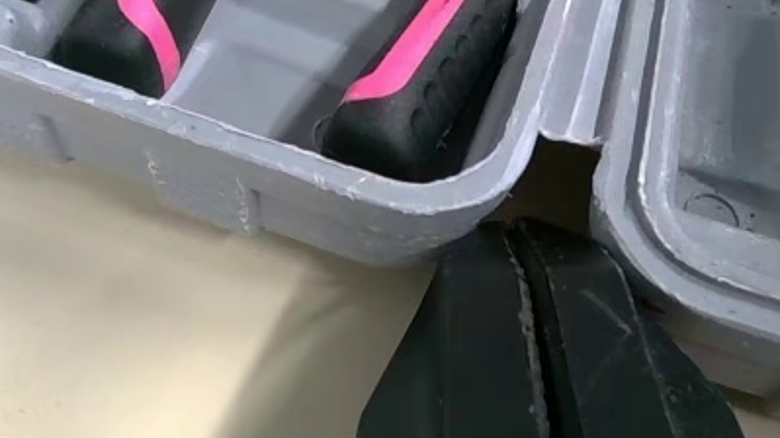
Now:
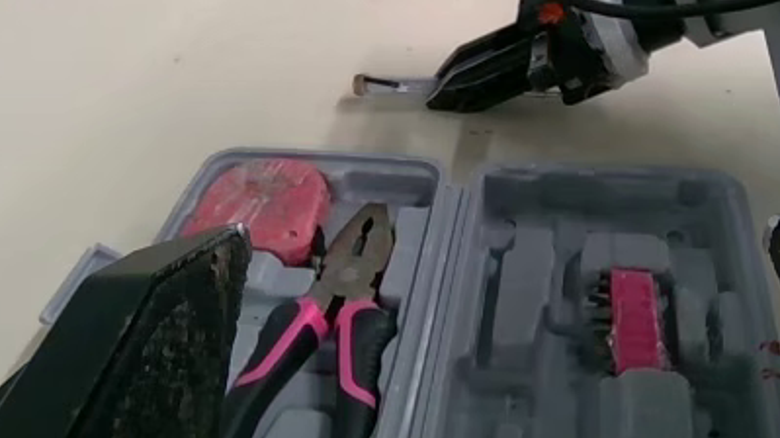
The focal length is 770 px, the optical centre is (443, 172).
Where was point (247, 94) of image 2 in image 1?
out of view
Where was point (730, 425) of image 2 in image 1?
out of view
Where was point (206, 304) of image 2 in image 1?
on the gripper
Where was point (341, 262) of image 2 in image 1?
out of view
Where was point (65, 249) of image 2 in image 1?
out of view
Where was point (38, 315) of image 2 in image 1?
out of view
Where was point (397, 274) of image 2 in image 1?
out of view
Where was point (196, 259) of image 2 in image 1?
on the gripper
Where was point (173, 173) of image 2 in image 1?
out of view
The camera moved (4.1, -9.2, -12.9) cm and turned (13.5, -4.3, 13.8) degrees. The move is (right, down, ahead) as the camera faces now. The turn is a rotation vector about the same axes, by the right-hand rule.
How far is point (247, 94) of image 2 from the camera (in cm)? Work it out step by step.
Same point in image 1: out of view, so can't triangulate
Depth by eye ≈ 42.3 cm
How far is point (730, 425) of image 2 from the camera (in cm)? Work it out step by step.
Same point in image 1: out of view, so can't triangulate
Depth by eye ≈ 24.4 cm
